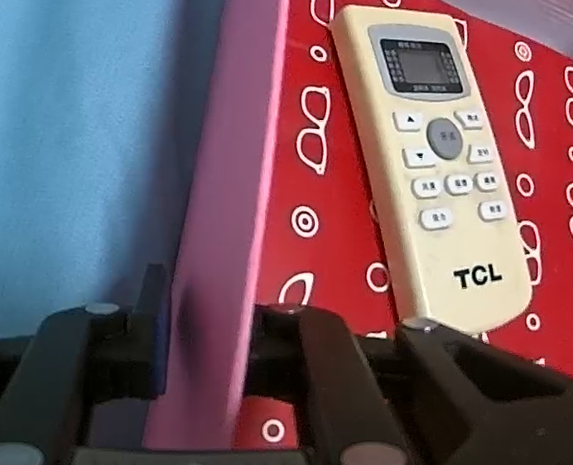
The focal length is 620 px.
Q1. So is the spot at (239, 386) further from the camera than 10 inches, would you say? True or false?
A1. False

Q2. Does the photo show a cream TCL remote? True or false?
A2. True

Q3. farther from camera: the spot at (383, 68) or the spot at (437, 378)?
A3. spot at (383, 68)

